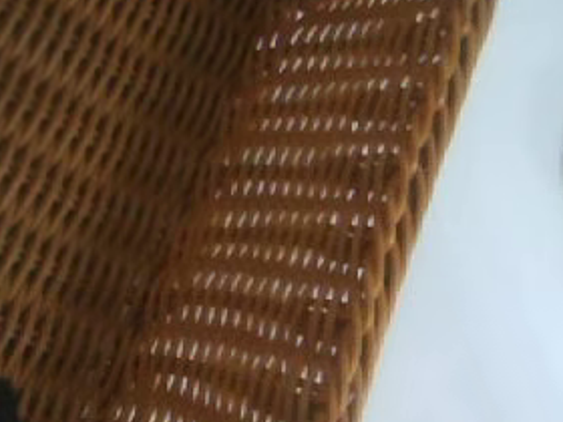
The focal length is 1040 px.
As seen in the photo, which lies farther from the camera: point (523, 296) or point (149, 366)?
=> point (523, 296)
If I'm looking through this camera, how far away is point (326, 139)? I need it in centimeters.
=> 32.6
Please tell me the depth of point (25, 205) as seen from the camera. I need it in centimeters.
=> 31.6
need distance point (163, 55) to point (149, 366)
I need it in centimeters.
=> 10.1
Which one is closer to the lens, point (163, 55) or point (523, 266), in this image?
=> point (163, 55)
What's the range from the camera to point (312, 15)? I need it in centimeters.
=> 35.8
